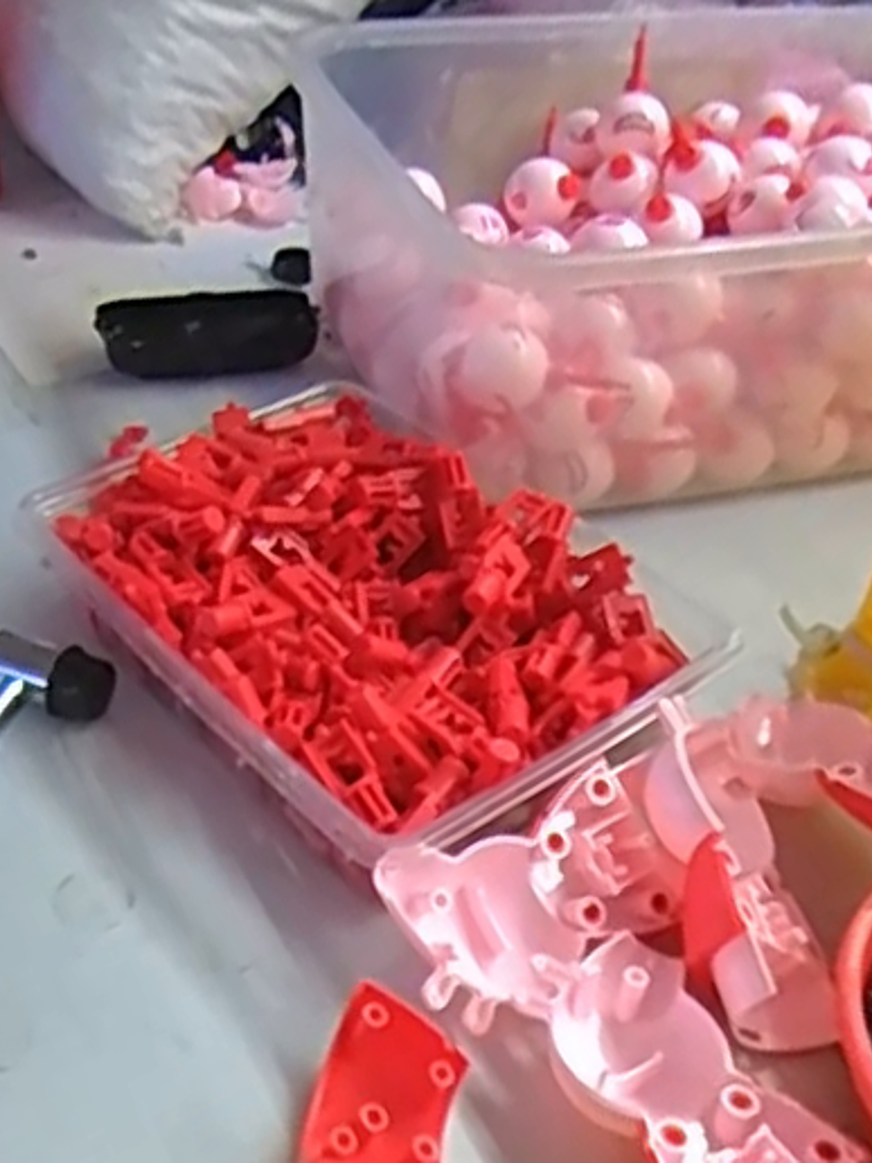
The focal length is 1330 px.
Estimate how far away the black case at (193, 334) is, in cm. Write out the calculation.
Edges: (102, 343), (319, 325)
True size ≈ 11.3 cm
Apparent size = sqrt((319 - 102)^2 + (343 - 325)^2) = 218 px
Distance = focal length * true size / apparent size = 1330 * 11.3 / 218 = 68.9 cm
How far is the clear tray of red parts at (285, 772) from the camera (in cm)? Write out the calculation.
Edges: (118, 458), (494, 829)
True size ≈ 19.5 cm
Apparent size = sqrt((494 - 118)^2 + (829 - 458)^2) = 528 px
Distance = focal length * true size / apparent size = 1330 * 19.5 / 528 = 49.1 cm
